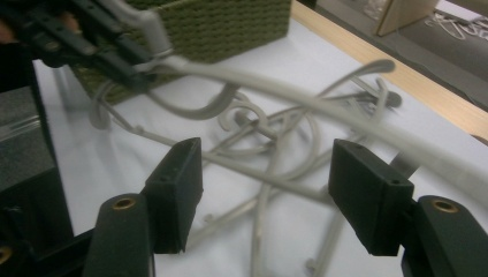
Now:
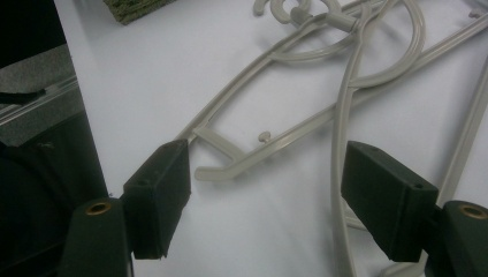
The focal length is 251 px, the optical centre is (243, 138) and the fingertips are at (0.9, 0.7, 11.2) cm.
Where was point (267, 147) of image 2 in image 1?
[213, 224]
